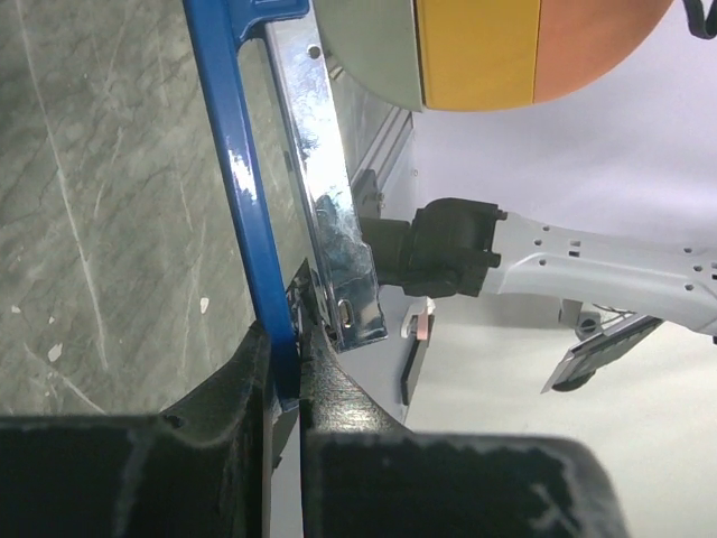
[request] Of the two, point (514, 129) and point (37, 141), which is closest to the camera?
[reply] point (37, 141)
